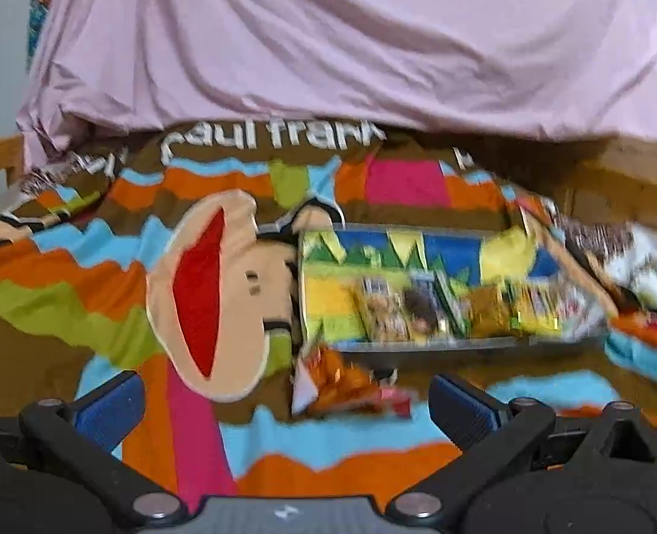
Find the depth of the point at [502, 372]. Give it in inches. The camera is 15.6 inches from the point at [502, 372].
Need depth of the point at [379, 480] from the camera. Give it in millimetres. That's 269 millimetres.
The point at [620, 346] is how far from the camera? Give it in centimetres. Its depth is about 41.8 centimetres.
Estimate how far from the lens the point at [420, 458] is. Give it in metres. The camera is 0.295 metres from the point at [420, 458].
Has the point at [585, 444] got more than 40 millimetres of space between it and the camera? Yes.
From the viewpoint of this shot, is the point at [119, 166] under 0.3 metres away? No.
